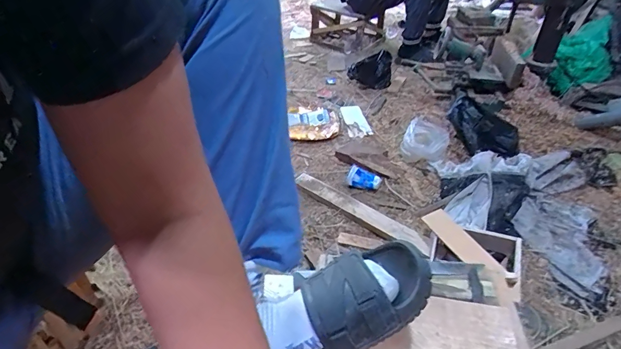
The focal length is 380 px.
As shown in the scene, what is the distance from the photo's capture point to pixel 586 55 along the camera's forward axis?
5.233 feet

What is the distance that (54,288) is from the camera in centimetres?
37.7

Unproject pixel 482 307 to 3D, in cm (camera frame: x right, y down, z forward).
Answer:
(21.4, 16.5, 46.9)

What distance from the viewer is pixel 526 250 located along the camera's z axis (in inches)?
34.40

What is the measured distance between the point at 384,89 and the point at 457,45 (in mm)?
349

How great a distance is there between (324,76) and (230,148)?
59.20 inches

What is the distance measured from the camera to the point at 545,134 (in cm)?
117.5

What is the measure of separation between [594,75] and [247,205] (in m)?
1.69

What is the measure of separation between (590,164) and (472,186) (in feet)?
1.17

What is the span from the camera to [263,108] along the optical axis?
0.37 meters

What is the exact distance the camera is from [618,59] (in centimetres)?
132.7

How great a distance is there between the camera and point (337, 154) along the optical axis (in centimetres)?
122.4

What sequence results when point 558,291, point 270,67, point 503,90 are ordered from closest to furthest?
point 270,67
point 558,291
point 503,90

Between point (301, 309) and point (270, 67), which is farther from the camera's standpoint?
point (301, 309)

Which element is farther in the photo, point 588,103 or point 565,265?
point 588,103

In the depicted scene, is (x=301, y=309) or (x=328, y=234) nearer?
(x=301, y=309)

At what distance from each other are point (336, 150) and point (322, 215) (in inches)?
11.85

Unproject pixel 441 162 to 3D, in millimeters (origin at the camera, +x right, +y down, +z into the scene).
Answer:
(386, -36, 1113)

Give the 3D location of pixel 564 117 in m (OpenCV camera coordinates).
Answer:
(0.820, -0.183, 1.218)

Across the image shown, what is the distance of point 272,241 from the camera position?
0.40 m

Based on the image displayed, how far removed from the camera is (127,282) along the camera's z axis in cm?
82.5

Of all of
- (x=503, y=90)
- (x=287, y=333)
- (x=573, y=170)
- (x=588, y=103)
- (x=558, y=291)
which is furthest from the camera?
(x=588, y=103)

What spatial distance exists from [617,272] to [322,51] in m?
1.57
